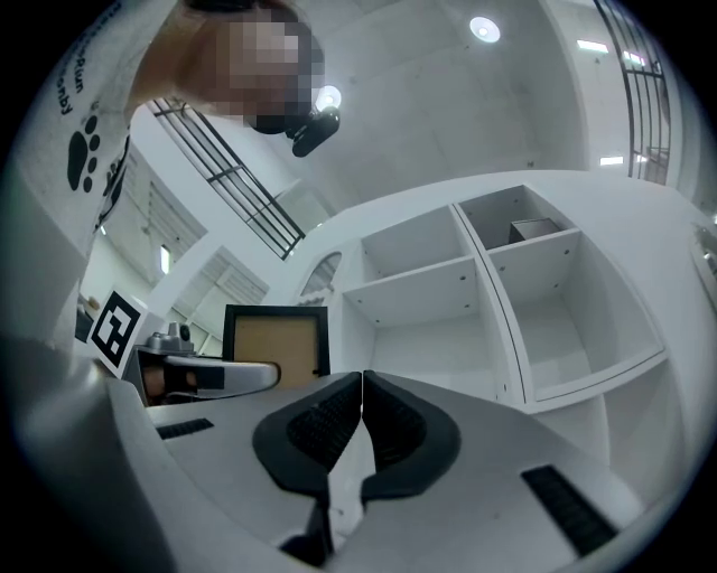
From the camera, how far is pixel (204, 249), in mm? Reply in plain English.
The distance between the lens and pixel (204, 249) is 1437 mm.
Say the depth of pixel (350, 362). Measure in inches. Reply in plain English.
From the viewpoint of this photo, pixel (350, 362) is 19.4 in away.
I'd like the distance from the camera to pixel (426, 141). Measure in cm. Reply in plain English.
Pixel (426, 141) appears at a camera distance of 259.0 cm.
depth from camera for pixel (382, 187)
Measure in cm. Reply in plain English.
In this image, the depth of pixel (382, 187) is roughly 345.5 cm.
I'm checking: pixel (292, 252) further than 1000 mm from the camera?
Yep
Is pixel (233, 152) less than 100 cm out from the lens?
Nope
